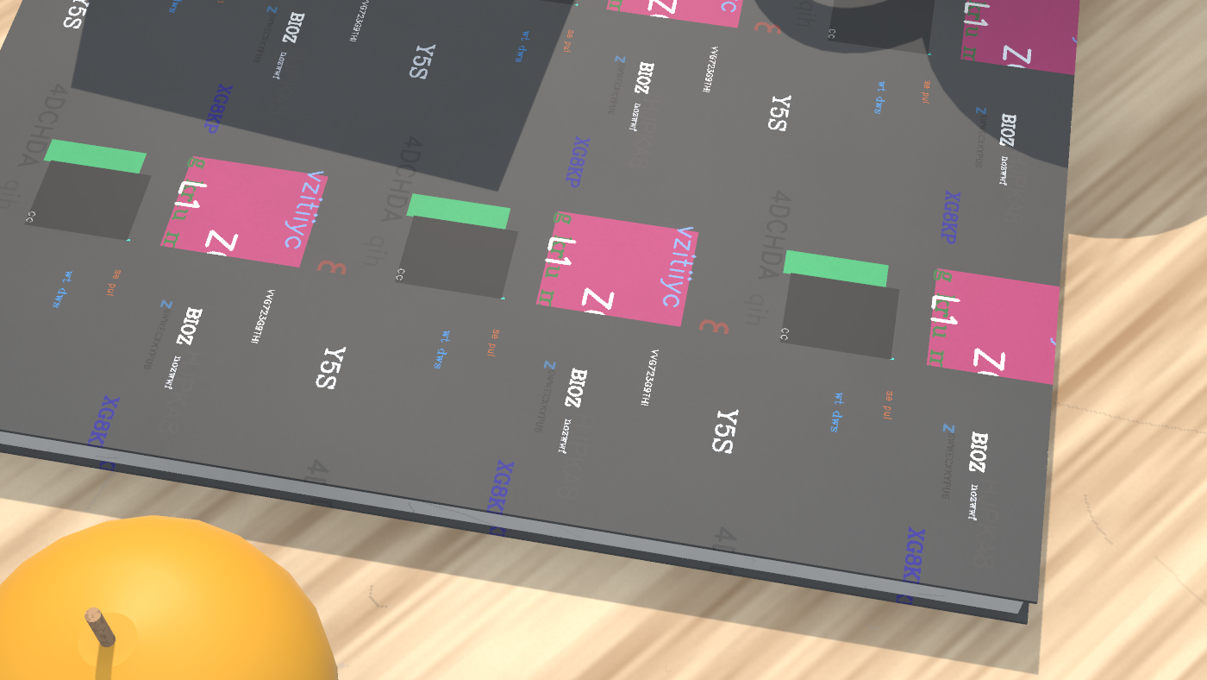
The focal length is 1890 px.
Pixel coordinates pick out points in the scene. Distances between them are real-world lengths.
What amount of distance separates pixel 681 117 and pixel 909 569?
11.6 centimetres

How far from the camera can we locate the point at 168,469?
380 mm

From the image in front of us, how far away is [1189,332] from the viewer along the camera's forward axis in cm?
39.9

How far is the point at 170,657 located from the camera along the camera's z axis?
0.980ft

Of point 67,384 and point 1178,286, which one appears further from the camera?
point 1178,286

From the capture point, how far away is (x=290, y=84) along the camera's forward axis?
42.0 centimetres

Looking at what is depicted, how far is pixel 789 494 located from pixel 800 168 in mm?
78

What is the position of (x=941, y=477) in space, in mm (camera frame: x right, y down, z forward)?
(66, 27, 369)

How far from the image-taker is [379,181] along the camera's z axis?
40.6 cm

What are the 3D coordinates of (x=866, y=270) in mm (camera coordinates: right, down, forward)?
(55, -14, 394)

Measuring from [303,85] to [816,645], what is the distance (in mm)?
168

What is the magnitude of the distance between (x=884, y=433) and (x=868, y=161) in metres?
0.07

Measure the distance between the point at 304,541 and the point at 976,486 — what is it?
5.22 inches

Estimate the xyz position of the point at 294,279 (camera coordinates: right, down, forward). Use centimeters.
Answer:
(-6.4, -1.3, 39.3)

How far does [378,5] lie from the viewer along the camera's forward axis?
1.416 ft

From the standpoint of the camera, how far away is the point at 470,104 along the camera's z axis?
417 millimetres

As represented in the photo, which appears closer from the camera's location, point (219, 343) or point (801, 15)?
point (219, 343)

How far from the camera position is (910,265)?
15.54 inches

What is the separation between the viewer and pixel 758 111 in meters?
0.42

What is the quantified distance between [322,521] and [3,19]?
0.16 m

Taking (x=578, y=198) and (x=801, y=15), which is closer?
(x=578, y=198)
